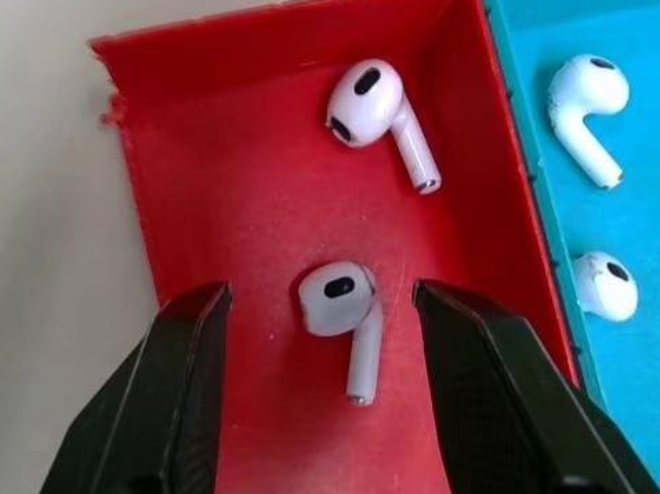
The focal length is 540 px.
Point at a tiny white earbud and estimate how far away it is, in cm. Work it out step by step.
Location: (605, 286)
Endpoints: (605, 253), (605, 318)
Size in the image = 318 - 253 = 65 px
True size ≈ 1.8 cm
Depth = focal length * true size / size in the image = 540 * 1.8 / 65 = 15.0 cm
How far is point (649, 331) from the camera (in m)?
0.16
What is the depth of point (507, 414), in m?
0.06
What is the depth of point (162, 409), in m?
0.06
